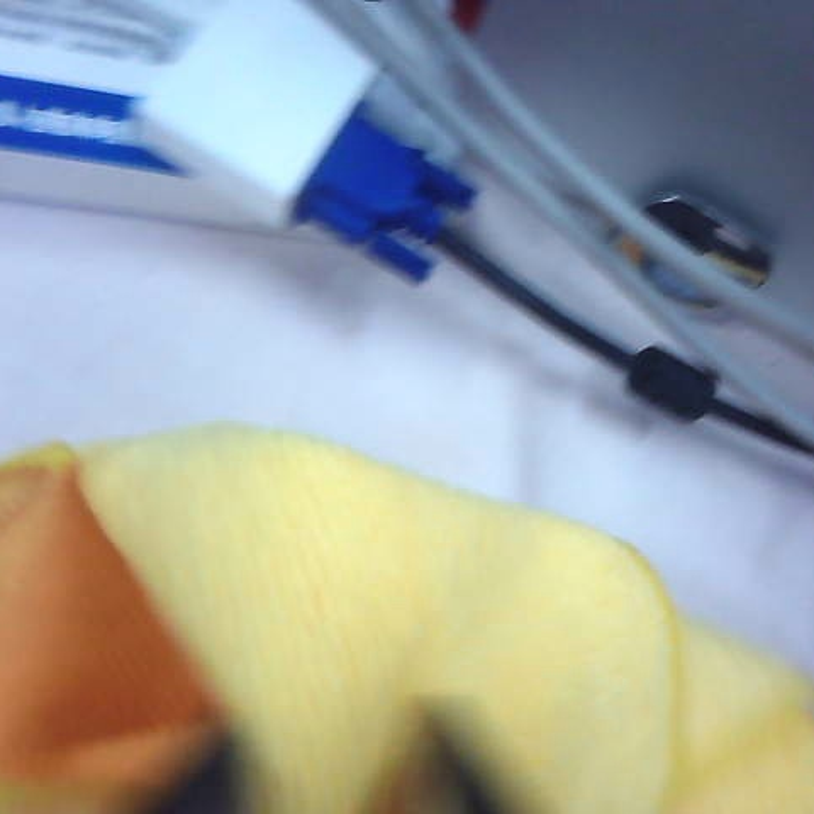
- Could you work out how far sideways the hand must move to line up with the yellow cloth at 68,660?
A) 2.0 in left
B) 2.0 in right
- A
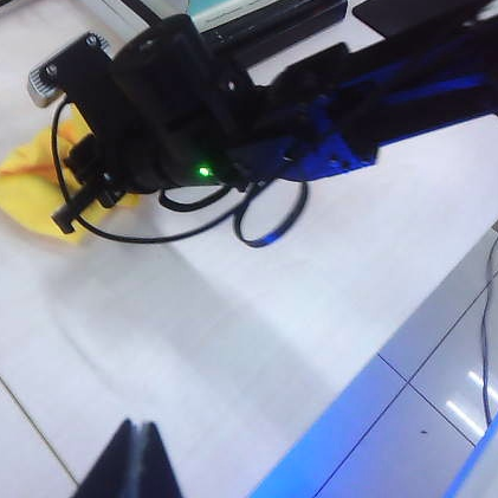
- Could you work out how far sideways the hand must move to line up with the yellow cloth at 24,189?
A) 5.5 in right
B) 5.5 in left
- B
